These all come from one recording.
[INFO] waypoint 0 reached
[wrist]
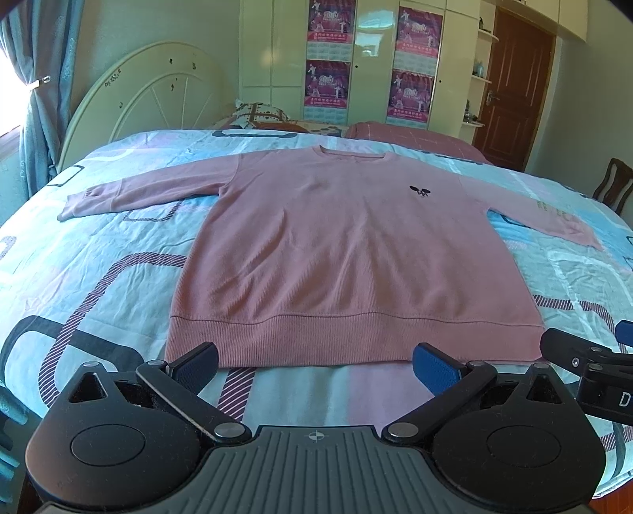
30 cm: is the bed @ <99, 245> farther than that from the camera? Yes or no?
yes

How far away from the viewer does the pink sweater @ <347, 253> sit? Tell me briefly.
39.5 cm.

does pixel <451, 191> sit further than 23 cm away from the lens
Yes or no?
yes

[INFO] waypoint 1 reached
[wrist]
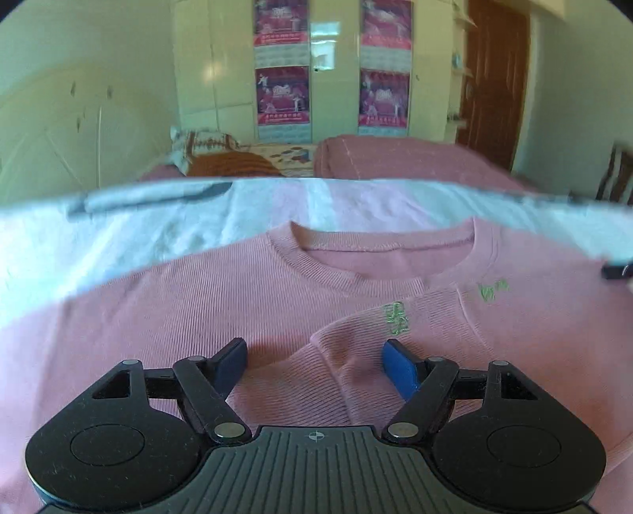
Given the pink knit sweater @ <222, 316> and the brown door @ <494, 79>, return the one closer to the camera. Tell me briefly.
The pink knit sweater is closest.

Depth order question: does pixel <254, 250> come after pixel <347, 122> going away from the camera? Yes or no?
no

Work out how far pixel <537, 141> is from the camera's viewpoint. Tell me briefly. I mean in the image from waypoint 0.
It's roughly 264.8 cm from the lens.

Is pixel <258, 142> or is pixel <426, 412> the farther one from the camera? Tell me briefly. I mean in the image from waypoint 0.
Pixel <258, 142>, by depth.

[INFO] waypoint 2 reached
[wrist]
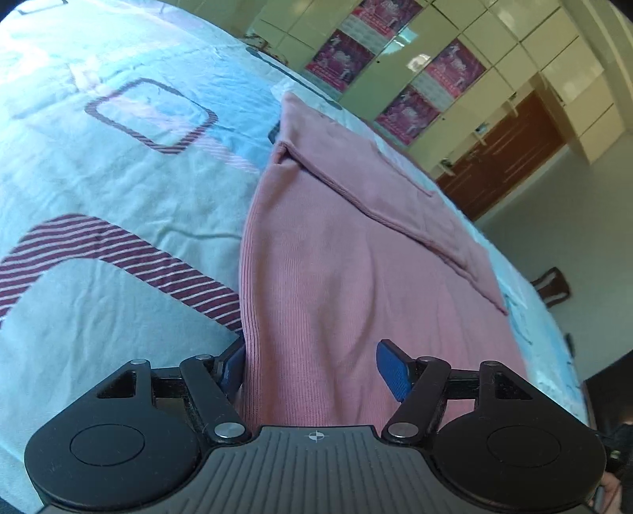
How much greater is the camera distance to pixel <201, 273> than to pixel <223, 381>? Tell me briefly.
The gap is 5.5 cm.

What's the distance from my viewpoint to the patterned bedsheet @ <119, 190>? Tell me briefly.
Its depth is about 13.6 cm.

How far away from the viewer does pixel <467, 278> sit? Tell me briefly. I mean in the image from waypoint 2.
40.4 cm.

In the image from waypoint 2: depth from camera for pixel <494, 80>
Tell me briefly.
Depth: 185.5 cm.

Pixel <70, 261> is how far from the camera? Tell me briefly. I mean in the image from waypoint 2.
10.0 cm, roughly.

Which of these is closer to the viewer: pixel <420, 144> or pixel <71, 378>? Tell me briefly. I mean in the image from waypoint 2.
Pixel <71, 378>.

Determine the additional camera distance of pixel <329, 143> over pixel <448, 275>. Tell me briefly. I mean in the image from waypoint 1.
That's about 131.2 cm.

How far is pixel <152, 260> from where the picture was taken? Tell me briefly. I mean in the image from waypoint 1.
It's 21.0 cm away.

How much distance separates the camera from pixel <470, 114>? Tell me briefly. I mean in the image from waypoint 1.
Close to 240.6 cm.

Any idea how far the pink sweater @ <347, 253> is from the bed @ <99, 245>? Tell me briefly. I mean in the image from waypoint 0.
I get 39.4 cm.

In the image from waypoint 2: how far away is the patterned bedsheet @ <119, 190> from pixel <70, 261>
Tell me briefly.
Straight line: 5.5 cm.

